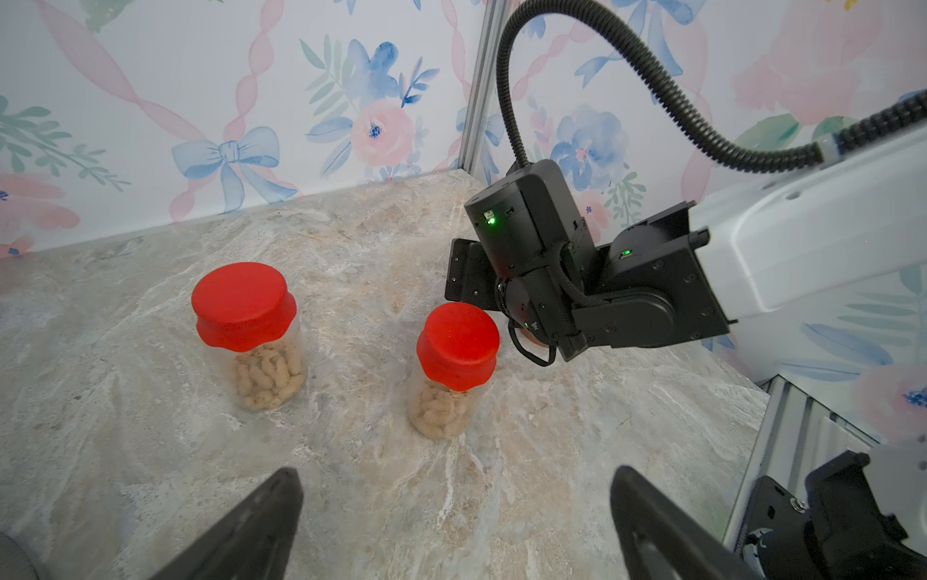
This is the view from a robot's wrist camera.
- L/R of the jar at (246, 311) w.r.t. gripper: left
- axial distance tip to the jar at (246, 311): 149 mm
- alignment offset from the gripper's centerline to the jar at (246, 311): left by 157 mm, down by 31 mm
